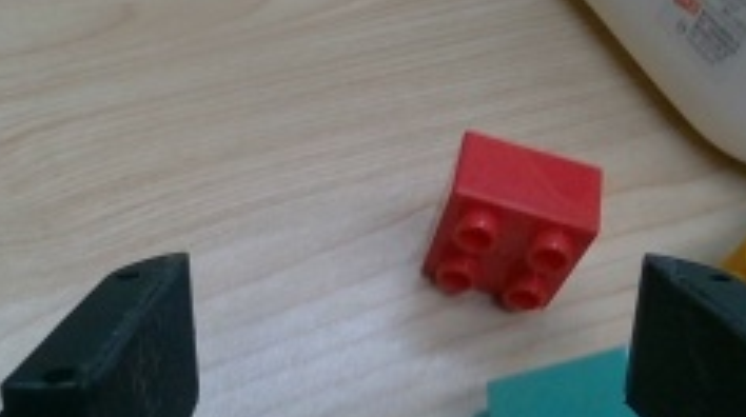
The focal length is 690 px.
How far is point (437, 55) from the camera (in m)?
0.214
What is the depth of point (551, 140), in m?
0.200
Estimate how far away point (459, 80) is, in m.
0.209
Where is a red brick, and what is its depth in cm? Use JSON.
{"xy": [516, 219], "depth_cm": 14.3}
